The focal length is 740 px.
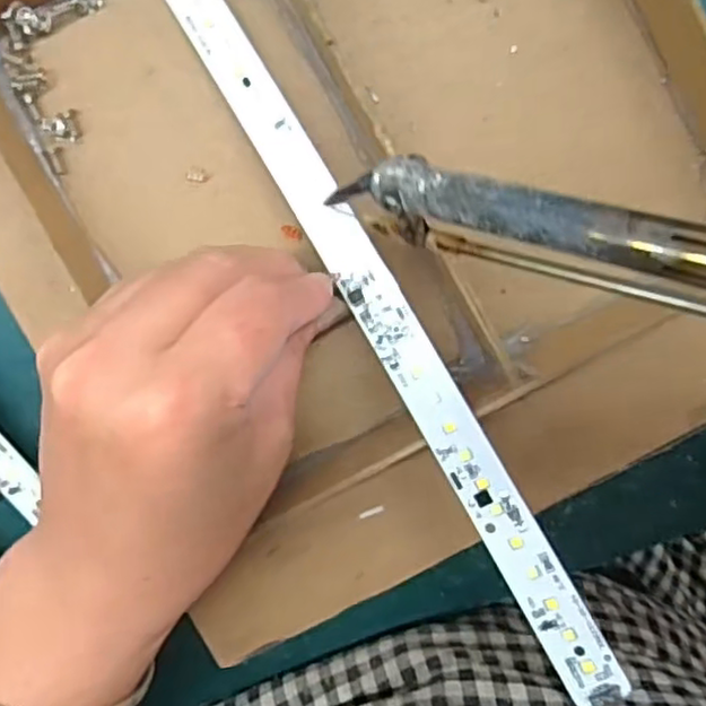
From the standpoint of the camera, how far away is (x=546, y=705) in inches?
9.39

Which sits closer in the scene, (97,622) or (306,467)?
(97,622)

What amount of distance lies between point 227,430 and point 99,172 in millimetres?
123

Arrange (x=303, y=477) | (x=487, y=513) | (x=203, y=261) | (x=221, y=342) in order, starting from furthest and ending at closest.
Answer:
(x=303, y=477), (x=487, y=513), (x=203, y=261), (x=221, y=342)

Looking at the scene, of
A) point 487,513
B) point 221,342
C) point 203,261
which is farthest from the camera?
point 487,513

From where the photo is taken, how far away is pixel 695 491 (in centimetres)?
29.1

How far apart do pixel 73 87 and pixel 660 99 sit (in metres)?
0.210

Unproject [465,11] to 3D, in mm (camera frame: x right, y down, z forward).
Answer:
(39, -121, 254)

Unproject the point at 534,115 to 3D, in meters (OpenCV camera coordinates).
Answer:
(0.064, -0.086, 0.262)

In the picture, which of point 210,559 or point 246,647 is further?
point 246,647

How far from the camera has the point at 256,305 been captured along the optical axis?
0.198 metres

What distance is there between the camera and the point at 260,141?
24.7 cm

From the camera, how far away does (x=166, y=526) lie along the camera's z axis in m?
0.193

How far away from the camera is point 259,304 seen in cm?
19.9

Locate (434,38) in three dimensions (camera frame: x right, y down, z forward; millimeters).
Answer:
(28, -112, 255)

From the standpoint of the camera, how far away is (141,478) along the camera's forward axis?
182 millimetres

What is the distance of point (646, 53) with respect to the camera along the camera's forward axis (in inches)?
10.17

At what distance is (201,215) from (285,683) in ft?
0.576

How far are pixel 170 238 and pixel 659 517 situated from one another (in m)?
0.211

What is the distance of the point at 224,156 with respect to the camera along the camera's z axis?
0.259m

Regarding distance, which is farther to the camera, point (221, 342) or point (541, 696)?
point (541, 696)

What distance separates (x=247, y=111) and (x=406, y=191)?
0.300ft

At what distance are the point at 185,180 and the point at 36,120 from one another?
57 mm
